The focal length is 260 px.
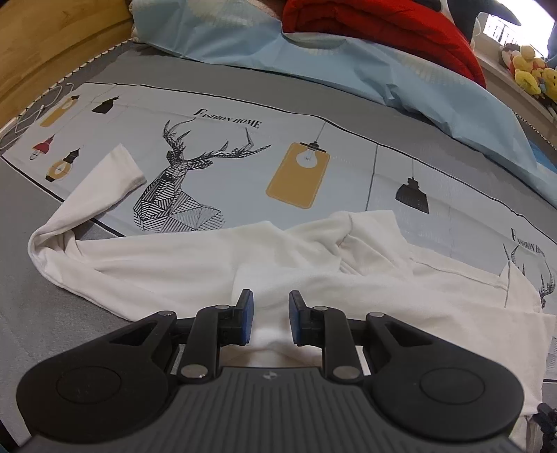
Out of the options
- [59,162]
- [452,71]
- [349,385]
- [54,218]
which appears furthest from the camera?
[452,71]

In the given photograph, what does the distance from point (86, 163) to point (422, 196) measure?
0.54 metres

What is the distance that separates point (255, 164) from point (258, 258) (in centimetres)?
14.3

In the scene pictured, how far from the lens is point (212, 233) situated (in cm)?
28.4

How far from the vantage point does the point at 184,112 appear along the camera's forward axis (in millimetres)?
411

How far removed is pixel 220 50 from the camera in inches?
20.81

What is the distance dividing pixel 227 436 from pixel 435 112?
626 mm

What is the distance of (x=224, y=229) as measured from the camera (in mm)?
289

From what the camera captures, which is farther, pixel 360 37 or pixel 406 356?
pixel 360 37

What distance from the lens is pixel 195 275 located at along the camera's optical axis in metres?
0.26

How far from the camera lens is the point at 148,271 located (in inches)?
9.80

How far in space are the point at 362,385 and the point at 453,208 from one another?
0.39 m

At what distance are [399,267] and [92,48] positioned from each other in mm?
1065

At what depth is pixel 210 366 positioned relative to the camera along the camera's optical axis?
6.3cm

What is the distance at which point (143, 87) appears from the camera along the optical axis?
468mm

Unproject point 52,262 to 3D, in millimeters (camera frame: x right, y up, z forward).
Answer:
(-250, -33, 215)

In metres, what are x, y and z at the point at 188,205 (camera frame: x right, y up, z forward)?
(-0.102, 0.035, 0.305)

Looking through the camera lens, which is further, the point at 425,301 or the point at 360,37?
the point at 360,37

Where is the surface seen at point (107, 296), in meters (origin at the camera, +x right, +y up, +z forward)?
(-0.165, -0.062, 0.217)

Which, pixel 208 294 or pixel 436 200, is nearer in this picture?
pixel 208 294

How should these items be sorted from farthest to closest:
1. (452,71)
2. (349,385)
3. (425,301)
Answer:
(452,71) → (425,301) → (349,385)

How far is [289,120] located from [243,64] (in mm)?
263

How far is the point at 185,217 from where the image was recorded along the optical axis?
295 mm
